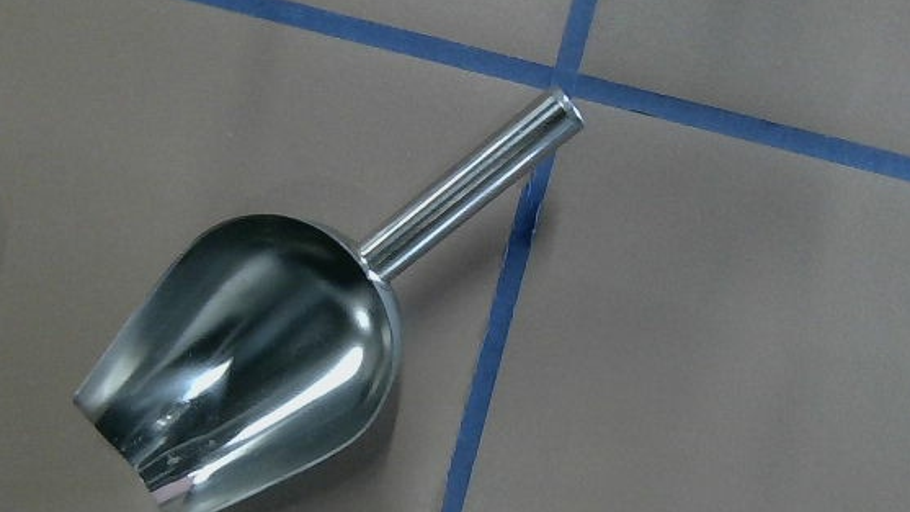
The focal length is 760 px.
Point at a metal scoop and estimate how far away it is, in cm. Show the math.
Location: (257, 362)
Endpoints: (126, 459), (571, 104)
Apparent size = sqrt((571 - 126)^2 + (459 - 104)^2) = 569 px
Physical size ≈ 23.0 cm
Distance = focal length * physical size / apparent size = 760 * 23.0 / 569 = 30.7 cm
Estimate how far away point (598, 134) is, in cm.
31.8
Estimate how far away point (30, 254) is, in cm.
32.9
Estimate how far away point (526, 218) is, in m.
0.320
